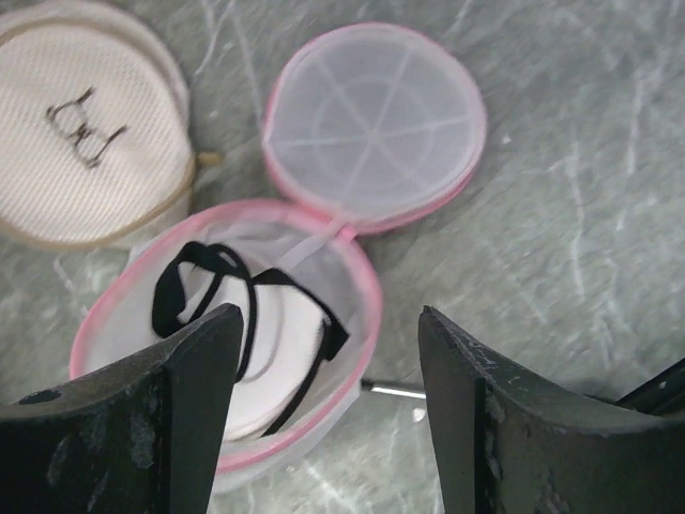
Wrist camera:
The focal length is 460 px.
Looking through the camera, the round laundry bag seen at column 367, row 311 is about 282 millimetres away.
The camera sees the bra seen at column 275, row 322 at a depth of 255 millimetres.
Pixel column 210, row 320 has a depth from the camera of 122 millimetres.
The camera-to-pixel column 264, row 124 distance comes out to 348 millimetres.
